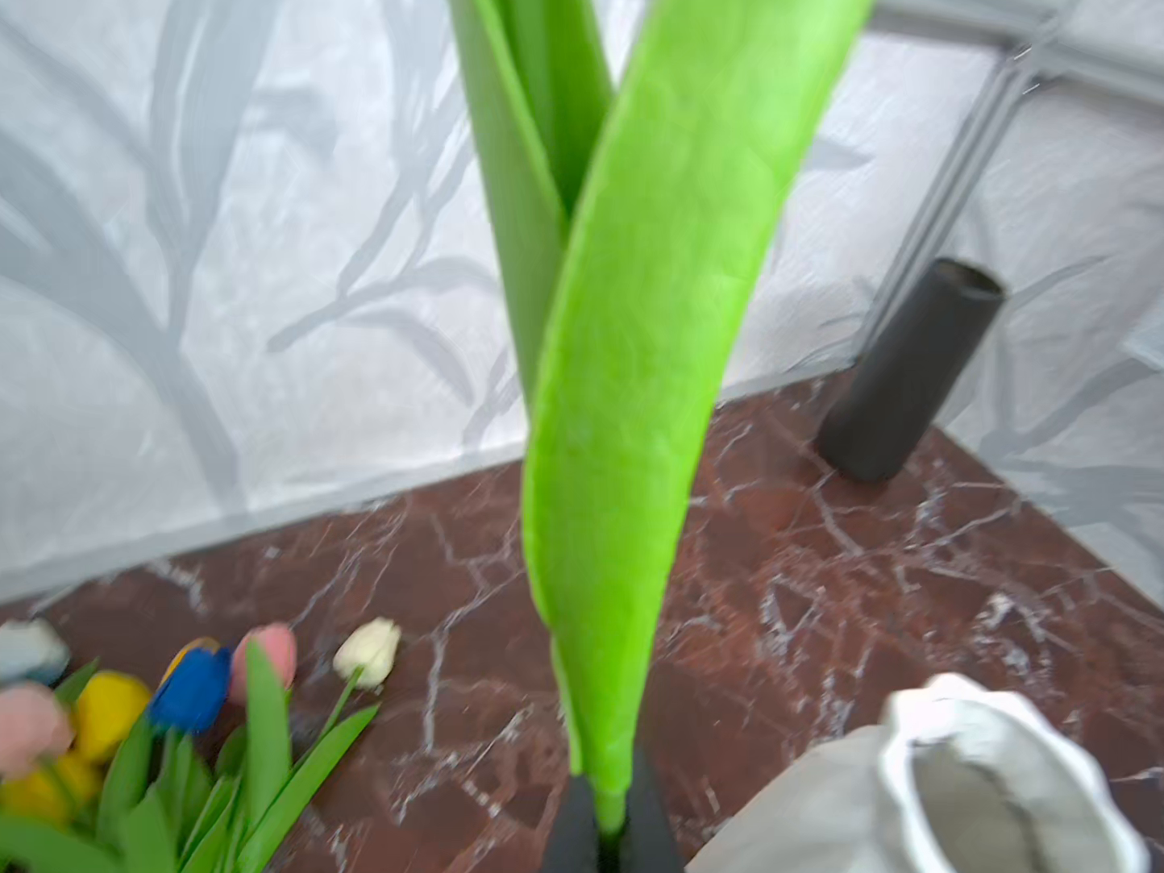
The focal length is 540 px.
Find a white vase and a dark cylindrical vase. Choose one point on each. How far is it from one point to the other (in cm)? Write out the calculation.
White vase: at (982, 819), depth ~ 18.2 cm
Dark cylindrical vase: at (874, 426), depth ~ 56.7 cm
Difference in the image plane ~ 21.3 cm
Depth difference = 56.7 - 18.2 = 38.5 cm
Straight-line distance = sqrt(difference in the image plane**2 + depth difference**2) = sqrt(21.3**2 + 38.5**2) = 44.0 cm
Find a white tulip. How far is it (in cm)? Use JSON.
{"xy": [369, 647], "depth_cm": 36.2}
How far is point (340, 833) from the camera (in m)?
0.32
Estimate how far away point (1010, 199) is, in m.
0.64
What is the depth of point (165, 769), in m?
0.29
